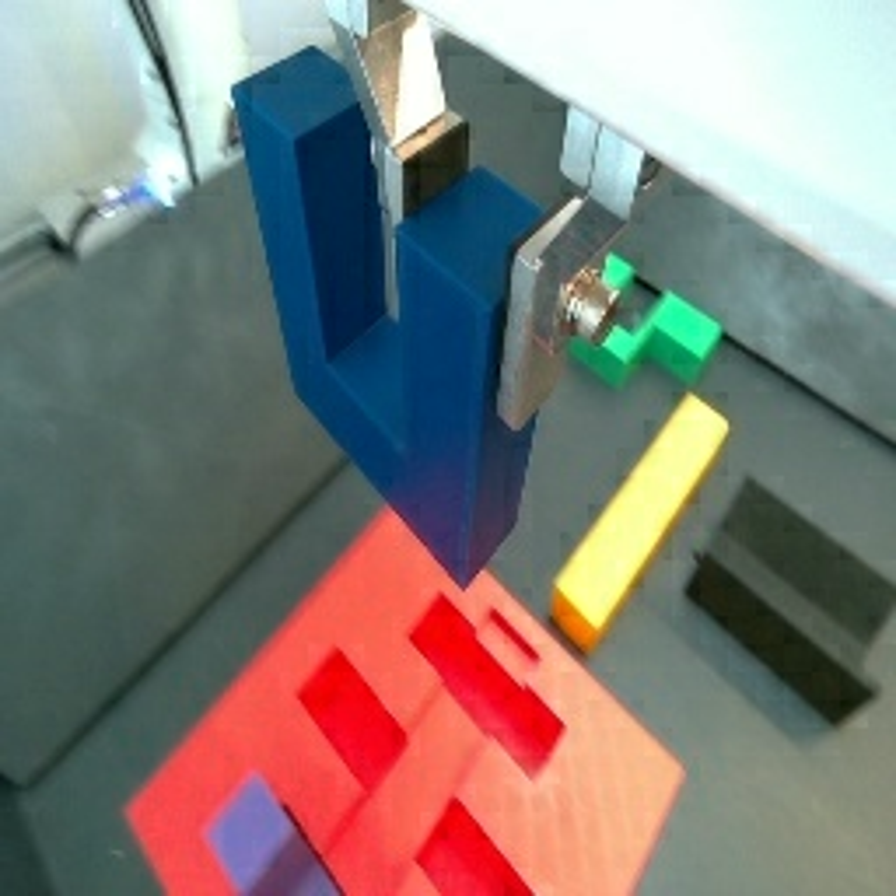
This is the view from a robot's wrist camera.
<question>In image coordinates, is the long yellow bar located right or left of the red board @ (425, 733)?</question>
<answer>Right.</answer>
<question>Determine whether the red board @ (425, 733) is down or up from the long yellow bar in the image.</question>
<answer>Down.</answer>
